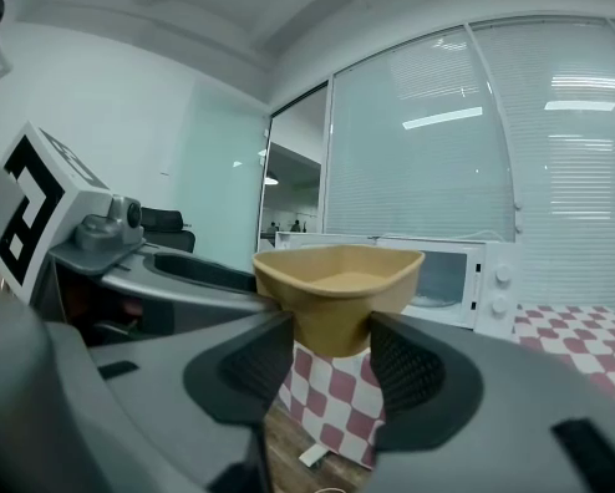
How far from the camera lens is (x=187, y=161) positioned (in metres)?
1.458

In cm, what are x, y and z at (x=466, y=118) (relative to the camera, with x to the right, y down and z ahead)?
(77.8, -61.9, 60.5)

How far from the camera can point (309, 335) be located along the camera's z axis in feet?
0.359

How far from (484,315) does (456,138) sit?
82.5 cm

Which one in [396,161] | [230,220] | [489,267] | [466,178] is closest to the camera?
[489,267]

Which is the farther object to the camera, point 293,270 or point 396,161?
point 396,161

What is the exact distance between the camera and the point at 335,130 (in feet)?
3.981

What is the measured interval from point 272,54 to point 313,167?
1.983m

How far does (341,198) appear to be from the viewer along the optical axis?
46.67 inches

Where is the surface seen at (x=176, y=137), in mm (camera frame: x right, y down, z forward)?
(-1206, -932, 1351)

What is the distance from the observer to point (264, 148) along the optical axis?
6.407 feet

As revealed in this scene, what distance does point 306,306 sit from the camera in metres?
0.105

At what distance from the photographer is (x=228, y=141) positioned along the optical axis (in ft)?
5.493

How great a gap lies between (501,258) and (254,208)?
199.1 centimetres

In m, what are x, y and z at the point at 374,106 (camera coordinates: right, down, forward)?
(0.423, -0.914, 0.976)

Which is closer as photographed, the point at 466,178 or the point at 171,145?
the point at 466,178

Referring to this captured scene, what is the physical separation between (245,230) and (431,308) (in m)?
1.788

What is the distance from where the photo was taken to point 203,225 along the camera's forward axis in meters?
1.643

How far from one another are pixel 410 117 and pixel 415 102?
0.349ft

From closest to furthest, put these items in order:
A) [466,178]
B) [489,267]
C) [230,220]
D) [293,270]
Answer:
[293,270] < [489,267] < [466,178] < [230,220]

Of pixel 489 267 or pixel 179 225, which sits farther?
pixel 179 225

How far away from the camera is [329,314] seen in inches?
4.03

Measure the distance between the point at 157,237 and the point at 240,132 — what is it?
1323 millimetres
